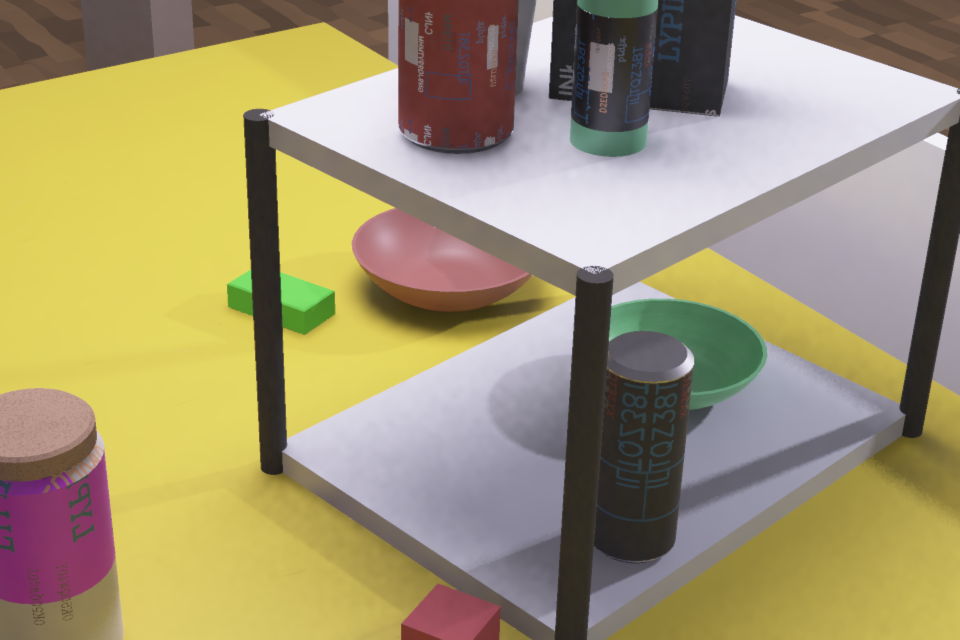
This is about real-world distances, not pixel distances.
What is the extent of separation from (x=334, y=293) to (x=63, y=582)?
1.413 feet

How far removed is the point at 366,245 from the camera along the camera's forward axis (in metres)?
1.318

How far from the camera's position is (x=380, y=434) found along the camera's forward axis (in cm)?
111.2

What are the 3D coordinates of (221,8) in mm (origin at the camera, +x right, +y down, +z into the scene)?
(-591, -713, 3854)

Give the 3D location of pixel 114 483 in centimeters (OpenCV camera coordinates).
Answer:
(-23.6, 10.5, 108.6)

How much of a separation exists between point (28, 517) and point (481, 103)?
0.325 meters

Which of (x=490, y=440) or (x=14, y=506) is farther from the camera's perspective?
(x=490, y=440)

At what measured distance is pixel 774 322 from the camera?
128.8 centimetres

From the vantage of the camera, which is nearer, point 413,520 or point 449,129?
point 449,129

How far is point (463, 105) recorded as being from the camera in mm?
922

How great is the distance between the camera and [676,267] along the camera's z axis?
1361 mm

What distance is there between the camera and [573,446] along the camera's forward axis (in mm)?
865

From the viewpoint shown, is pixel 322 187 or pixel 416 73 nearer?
pixel 416 73

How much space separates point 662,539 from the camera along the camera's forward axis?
99.3 cm

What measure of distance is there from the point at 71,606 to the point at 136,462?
0.221m

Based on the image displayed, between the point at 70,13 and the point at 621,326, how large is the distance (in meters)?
2.879

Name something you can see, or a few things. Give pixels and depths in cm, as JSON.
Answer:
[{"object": "bowl", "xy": [431, 265], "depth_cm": 134.5}, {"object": "can", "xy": [642, 445], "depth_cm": 95.3}]

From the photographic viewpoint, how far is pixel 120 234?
1387 millimetres
